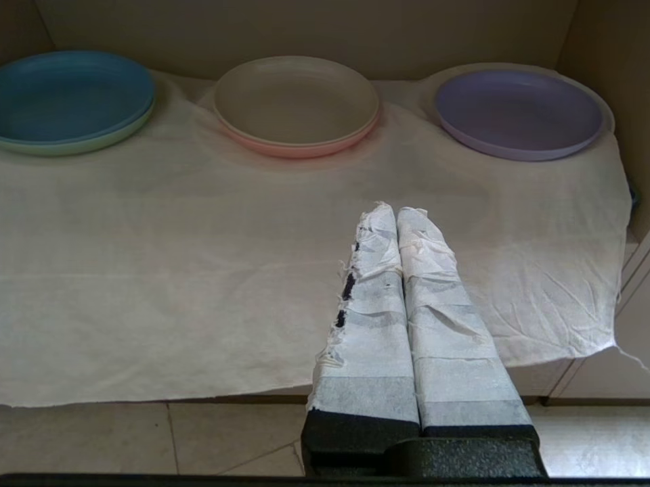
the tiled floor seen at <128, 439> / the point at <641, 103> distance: 909 millimeters
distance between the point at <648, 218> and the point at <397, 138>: 299 millimeters
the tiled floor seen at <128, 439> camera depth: 767 millimeters
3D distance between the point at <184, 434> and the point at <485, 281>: 589 millimeters
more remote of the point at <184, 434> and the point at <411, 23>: The point at <184, 434>
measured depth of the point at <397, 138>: 529 millimeters
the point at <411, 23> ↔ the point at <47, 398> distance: 667 millimeters
